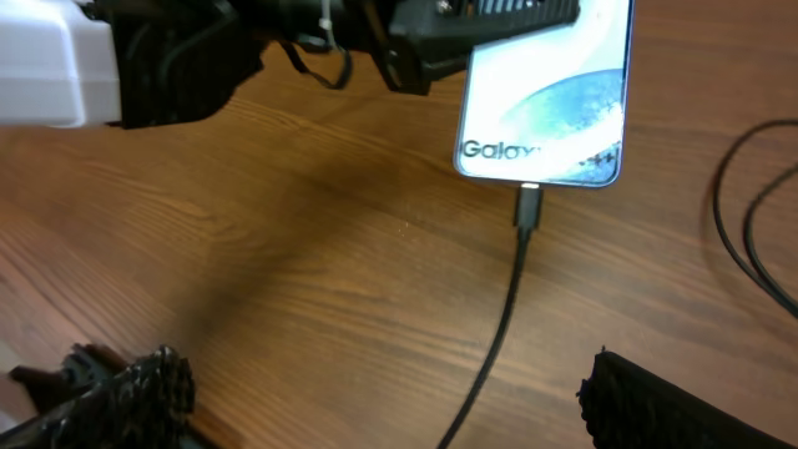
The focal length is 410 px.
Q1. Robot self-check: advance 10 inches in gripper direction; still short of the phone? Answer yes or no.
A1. no

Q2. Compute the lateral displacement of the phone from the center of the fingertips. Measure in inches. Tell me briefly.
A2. Best guess: 2.7 inches right.

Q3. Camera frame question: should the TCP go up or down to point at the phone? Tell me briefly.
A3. Go up.

